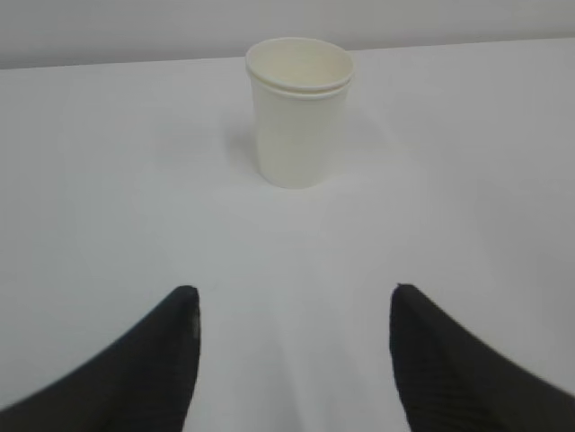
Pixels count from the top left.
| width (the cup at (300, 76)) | 6 centimetres |
